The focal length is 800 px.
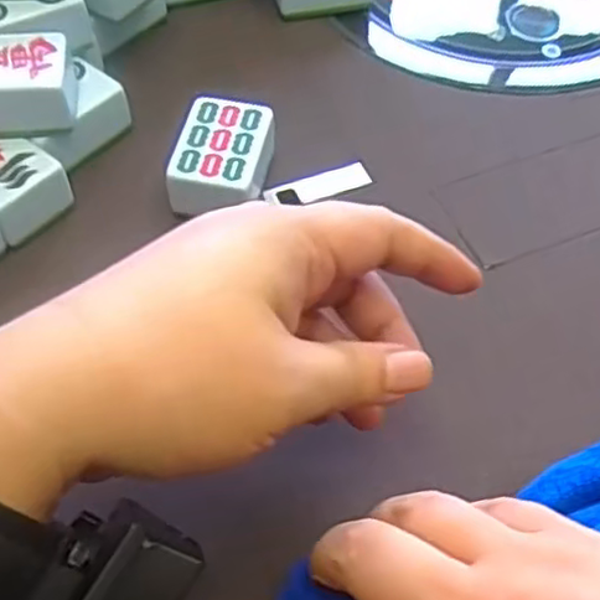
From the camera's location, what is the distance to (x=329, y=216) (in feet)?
0.786

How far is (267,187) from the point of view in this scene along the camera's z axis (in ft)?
1.268

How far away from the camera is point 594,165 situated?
0.393m

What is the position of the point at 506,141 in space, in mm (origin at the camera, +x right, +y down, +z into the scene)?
(101, -76, 399)

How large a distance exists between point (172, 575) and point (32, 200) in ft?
0.635

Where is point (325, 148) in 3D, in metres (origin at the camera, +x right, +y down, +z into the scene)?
(0.013, -0.074, 0.402)

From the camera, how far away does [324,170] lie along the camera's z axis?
39.4 centimetres

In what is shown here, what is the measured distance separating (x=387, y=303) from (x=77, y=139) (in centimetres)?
17.6

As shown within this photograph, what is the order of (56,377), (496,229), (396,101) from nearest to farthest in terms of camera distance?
(56,377), (496,229), (396,101)

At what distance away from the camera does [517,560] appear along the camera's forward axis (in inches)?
7.83

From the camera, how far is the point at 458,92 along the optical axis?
1.385 ft

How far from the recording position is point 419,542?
0.212m

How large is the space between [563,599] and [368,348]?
93mm

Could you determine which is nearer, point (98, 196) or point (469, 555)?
point (469, 555)

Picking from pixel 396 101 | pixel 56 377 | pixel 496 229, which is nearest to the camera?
pixel 56 377

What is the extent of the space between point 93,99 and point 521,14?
9.60 inches

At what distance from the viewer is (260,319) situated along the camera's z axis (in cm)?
21.3

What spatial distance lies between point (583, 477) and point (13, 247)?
0.254 m

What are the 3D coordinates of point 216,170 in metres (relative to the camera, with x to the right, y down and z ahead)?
(-0.036, -0.055, 0.355)

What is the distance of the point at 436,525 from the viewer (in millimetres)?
216

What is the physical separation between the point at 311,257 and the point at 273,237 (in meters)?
0.014

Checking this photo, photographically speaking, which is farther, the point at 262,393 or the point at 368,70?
the point at 368,70

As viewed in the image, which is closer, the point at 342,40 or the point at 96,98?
the point at 96,98
